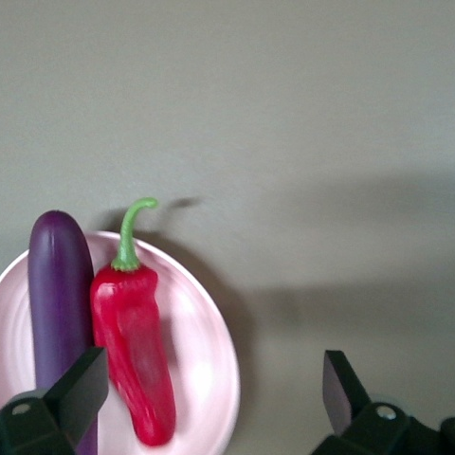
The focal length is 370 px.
With respect to the gripper tips, the lateral displacement of the red chili pepper at (123, 288) is 6 cm to the left.
To aim the arm at the purple eggplant at (60, 267), jog it 10 cm to the left and 4 cm up.
The gap between the jaw tips and the pink plate at (199, 345) is about 10 cm.
